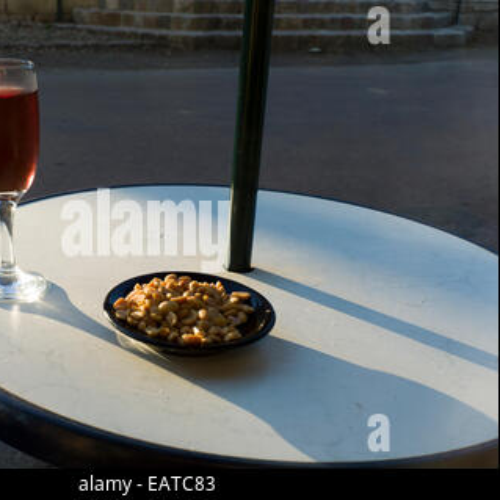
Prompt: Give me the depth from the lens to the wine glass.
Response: 0.801 m

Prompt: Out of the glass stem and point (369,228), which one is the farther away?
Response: point (369,228)

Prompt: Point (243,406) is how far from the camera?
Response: 0.695 m

